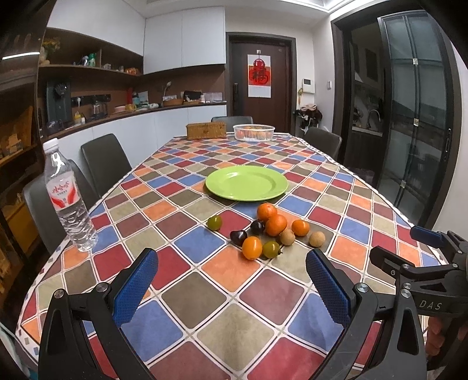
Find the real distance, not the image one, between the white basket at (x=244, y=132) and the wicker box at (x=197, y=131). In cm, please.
roughly 30.9 centimeters
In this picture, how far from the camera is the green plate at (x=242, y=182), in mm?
roughly 499 millimeters
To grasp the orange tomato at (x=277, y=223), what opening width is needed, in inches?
roughly 1.7 inches
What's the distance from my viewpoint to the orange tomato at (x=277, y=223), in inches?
roughly 11.6 inches
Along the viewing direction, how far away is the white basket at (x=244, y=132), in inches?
roughly 38.3 inches
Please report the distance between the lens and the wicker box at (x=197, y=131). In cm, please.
roughly 107.0 centimeters
